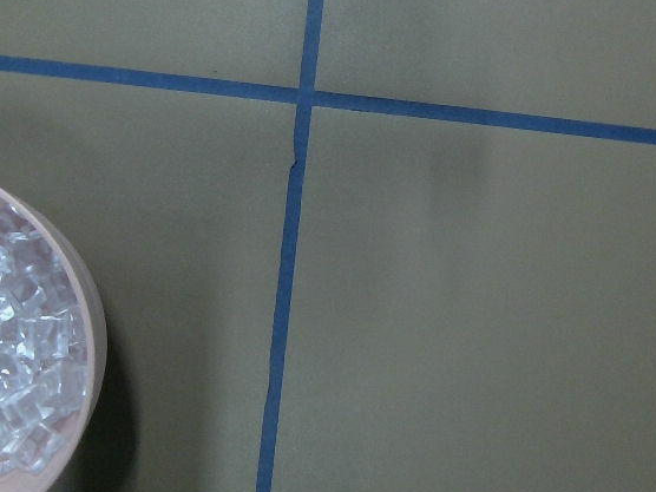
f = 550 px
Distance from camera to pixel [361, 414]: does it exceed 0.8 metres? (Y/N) N
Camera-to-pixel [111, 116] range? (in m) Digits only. 0.359
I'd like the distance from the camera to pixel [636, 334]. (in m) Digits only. 0.374
